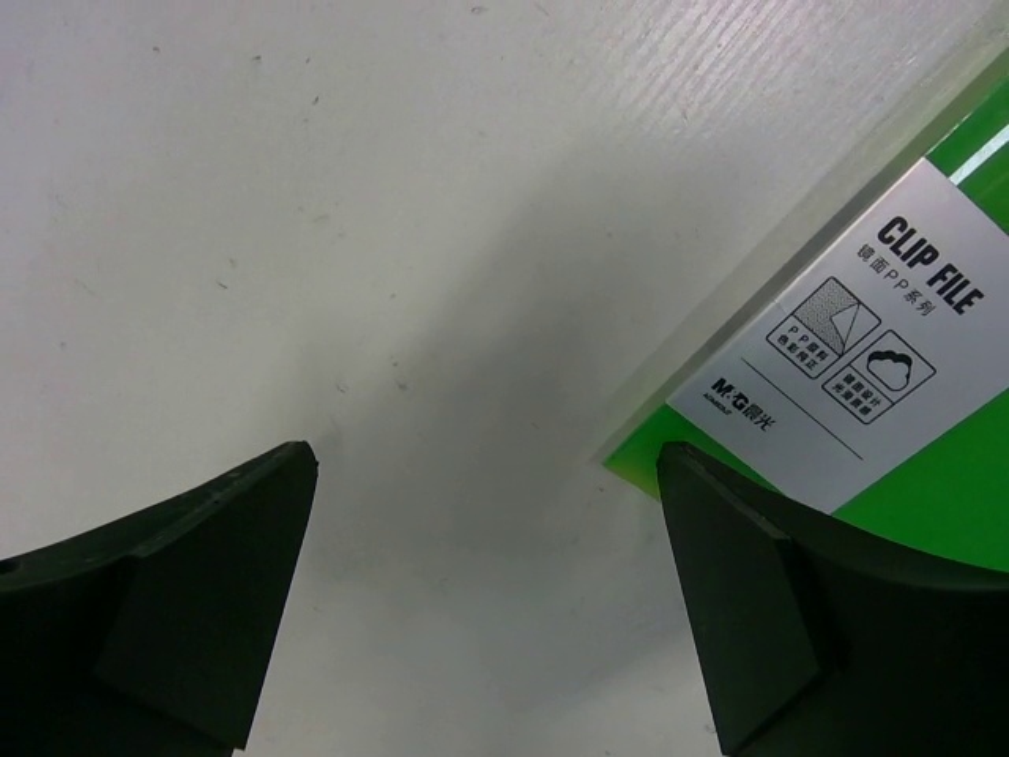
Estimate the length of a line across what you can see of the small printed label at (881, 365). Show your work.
Actual span ~ 5.3 cm
Edges: (798, 277), (943, 431)
Span in pixels = sqrt((943 - 798)**2 + (431 - 277)**2) = 212 px
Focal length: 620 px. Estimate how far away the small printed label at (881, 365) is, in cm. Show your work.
Distance = focal length * actual span / span in pixels = 620 * 5.3 / 212 = 15.5 cm
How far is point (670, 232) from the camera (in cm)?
14.6
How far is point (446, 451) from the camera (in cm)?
17.9
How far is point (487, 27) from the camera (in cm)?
13.9
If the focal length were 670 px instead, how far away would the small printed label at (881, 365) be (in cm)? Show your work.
Distance = focal length * actual span / span in pixels = 670 * 5.3 / 212 = 16.8 cm
